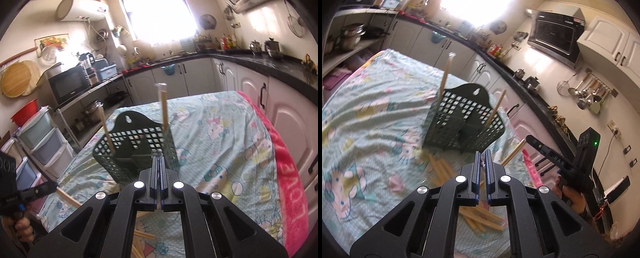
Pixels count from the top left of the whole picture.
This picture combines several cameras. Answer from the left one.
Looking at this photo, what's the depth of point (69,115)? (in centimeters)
111 cm

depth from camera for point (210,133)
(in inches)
14 in

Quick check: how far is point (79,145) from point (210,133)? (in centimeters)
99 cm

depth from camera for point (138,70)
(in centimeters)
155 cm

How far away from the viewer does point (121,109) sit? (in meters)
0.74 m

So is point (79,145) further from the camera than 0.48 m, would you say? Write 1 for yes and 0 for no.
1

